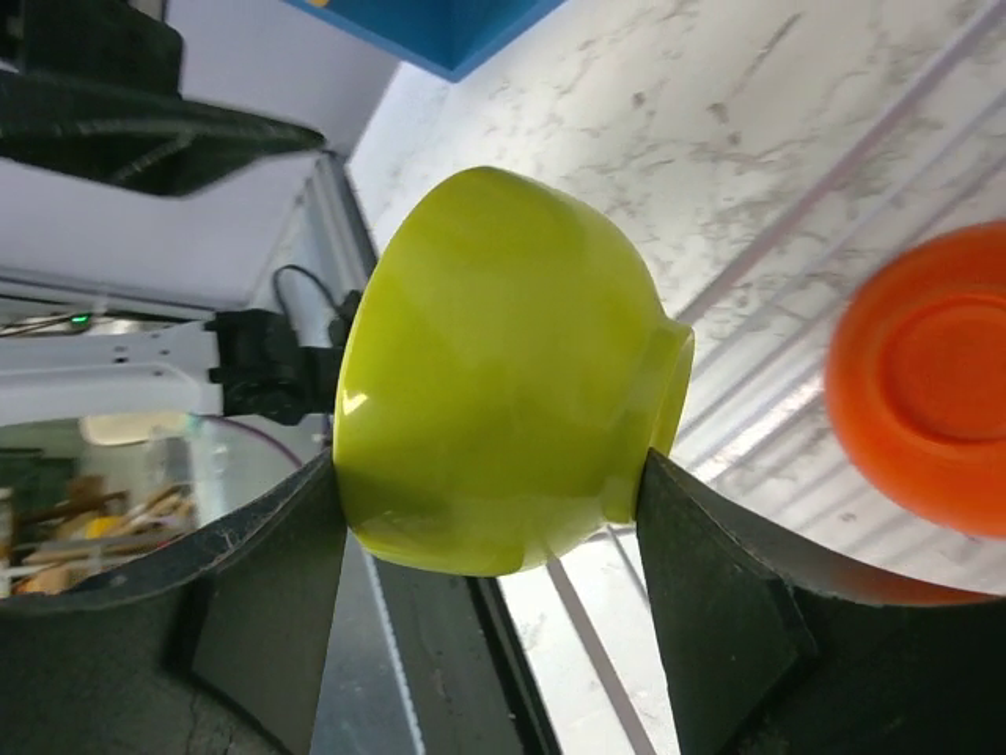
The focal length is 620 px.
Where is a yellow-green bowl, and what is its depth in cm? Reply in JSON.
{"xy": [519, 365], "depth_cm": 12.4}
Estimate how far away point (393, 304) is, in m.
0.127
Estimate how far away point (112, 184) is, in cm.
20.3
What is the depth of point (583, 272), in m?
0.133
